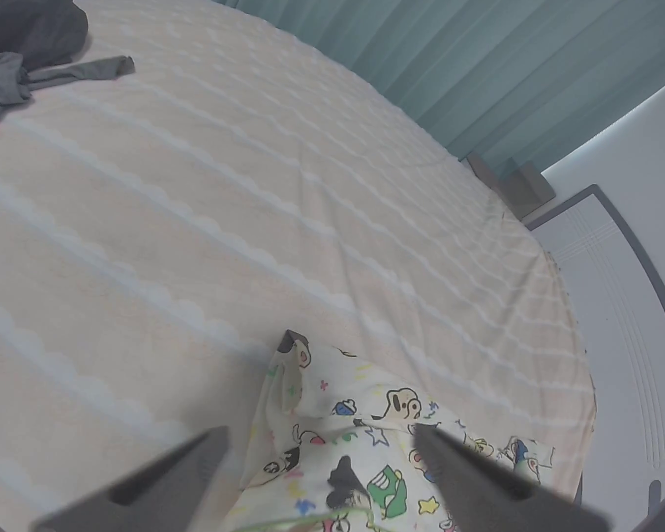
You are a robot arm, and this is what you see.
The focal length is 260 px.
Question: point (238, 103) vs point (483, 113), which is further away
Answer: point (483, 113)

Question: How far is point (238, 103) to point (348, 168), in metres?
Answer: 0.195

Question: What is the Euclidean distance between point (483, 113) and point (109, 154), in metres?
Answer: 1.463

